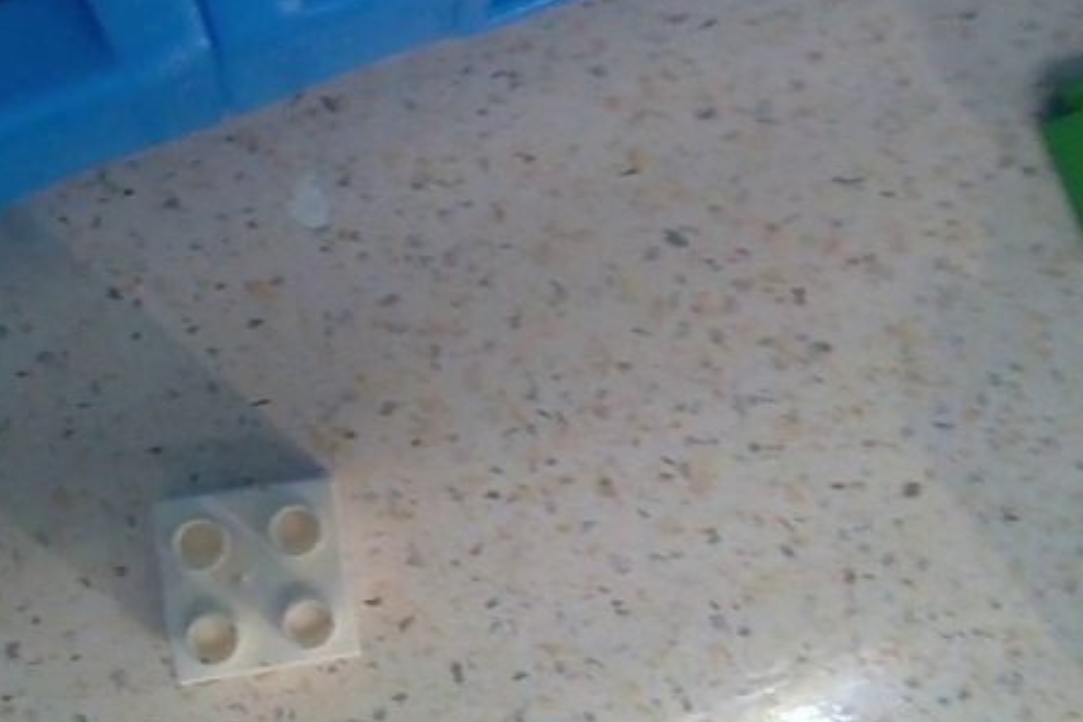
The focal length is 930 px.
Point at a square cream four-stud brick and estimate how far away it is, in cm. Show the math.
Location: (257, 577)
Endpoints: (239, 488), (266, 670)
Apparent size = sqrt((266 - 239)^2 + (670 - 488)^2) = 184 px
Real size: about 3.2 cm
Depth = focal length * real size / apparent size = 930 * 3.2 / 184 = 16.2 cm
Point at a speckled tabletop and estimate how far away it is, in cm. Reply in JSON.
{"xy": [670, 402], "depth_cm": 18.8}
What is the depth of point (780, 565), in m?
0.193
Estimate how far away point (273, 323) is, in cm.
17.6
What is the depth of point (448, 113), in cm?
18.0
